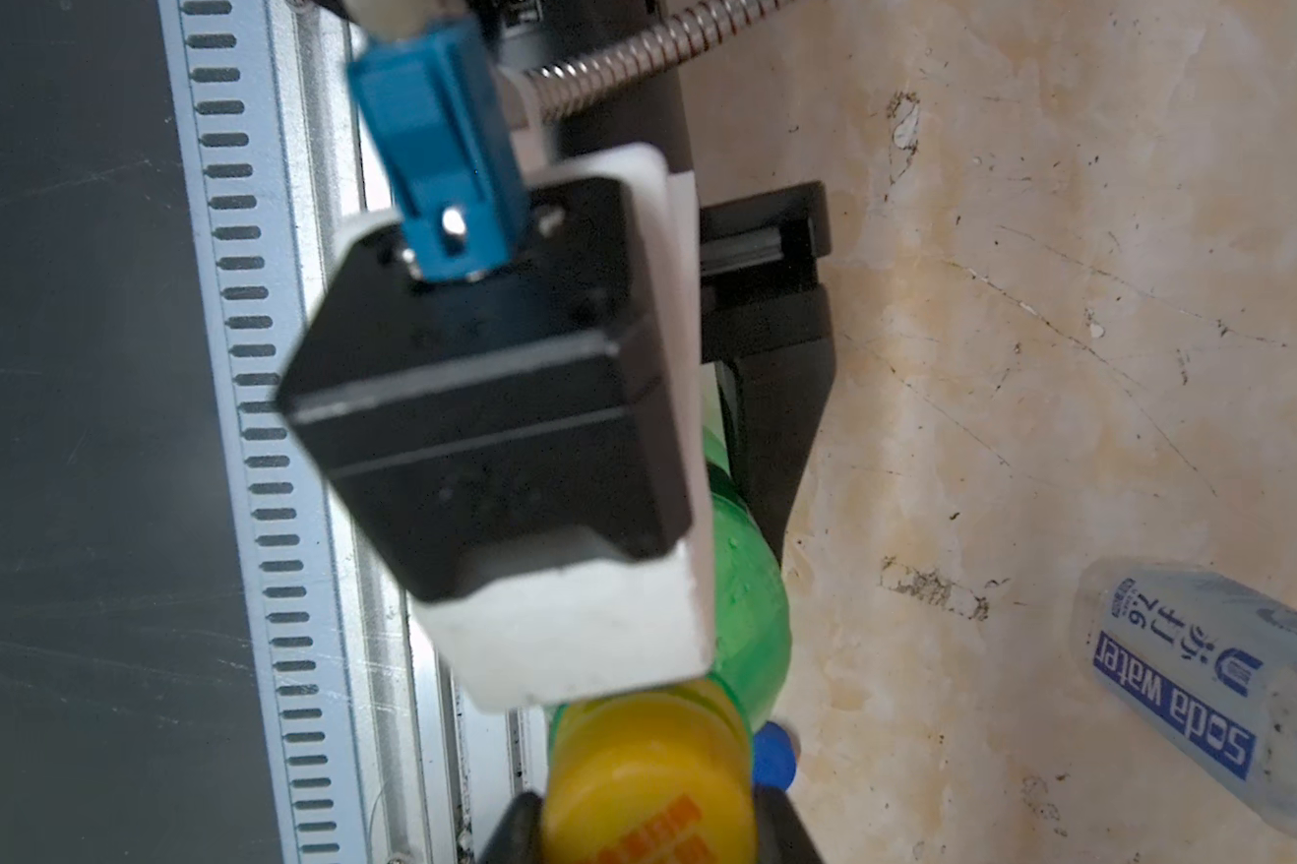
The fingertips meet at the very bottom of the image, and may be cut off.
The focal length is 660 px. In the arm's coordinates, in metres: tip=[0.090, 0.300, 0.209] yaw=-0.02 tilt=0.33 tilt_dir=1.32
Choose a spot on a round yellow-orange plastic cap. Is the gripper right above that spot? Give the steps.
Round yellow-orange plastic cap: pixel (646, 827)
Going straight down, the gripper lands at: (654, 839)
Offset right in the picture ≈ -0.002 m
Offset up in the picture ≈ 0.011 m
Picture right, in the arm's axes = (cos(yaw), sin(yaw)) = (cos(-0.02), sin(-0.02)) = (1.000, -0.020)
Picture up, in the arm's axes = (-sin(yaw), cos(yaw)) = (0.020, 1.000)
Move = offset right × picture right + offset up × picture up = -0.002 × (1.000, -0.020) + 0.011 × (0.020, 1.000) = (-0.002, 0.011) m
Goal = tip + move = (0.090, 0.300) + (-0.002, 0.011) = (0.088, 0.311) m
Length of the move = √((-0.002)² + 0.011²) = 0.011 m
Lined up (within 0.02 m)? 0.011 < 0.02, so yes
